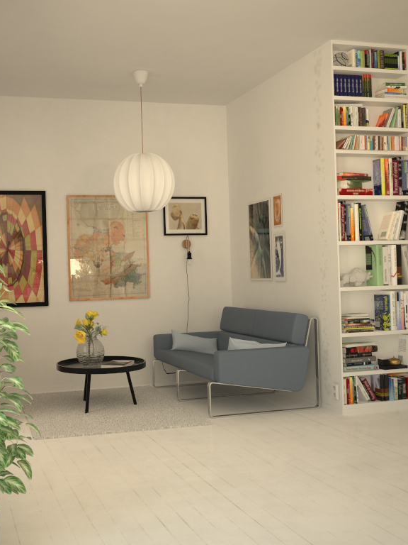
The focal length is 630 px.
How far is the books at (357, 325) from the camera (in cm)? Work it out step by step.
Opposite edges: (342, 325), (372, 325)
True size ≈ 24.3 cm
Size in the image = 372 - 342 = 30 px
Depth = focal length * true size / size in the image = 630 * 24.3 / 30 = 510.3 cm
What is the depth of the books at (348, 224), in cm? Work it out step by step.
Opposite edges: (348, 203), (349, 240)
True size ≈ 29.1 cm
Size in the image = sqrt((349 - 348)^2 + (240 - 203)^2) = 37 px
Depth = focal length * true size / size in the image = 630 * 29.1 / 37 = 495.5 cm
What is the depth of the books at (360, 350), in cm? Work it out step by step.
Opposite edges: (342, 350), (377, 348)
True size ≈ 28.0 cm
Size in the image = sqrt((377 - 342)^2 + (350 - 348)^2) = 35 px
Depth = focal length * true size / size in the image = 630 * 28.0 / 35 = 504.0 cm
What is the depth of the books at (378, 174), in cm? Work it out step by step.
Opposite edges: (378, 158), (378, 195)
True size ≈ 29.6 cm
Size in the image = 195 - 158 = 37 px
Depth = focal length * true size / size in the image = 630 * 29.6 / 37 = 504.0 cm
